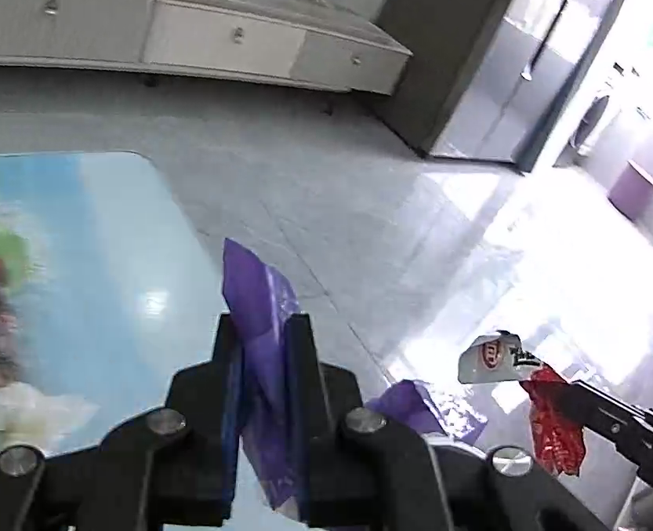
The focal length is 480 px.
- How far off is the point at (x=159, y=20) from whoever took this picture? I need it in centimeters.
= 127.6
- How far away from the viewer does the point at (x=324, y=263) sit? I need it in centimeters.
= 127.6
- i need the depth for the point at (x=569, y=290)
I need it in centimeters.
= 184.6
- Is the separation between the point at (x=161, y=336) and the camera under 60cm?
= Yep.
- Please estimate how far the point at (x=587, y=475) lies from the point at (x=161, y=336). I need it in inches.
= 50.0
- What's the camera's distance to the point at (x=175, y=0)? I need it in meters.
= 1.255
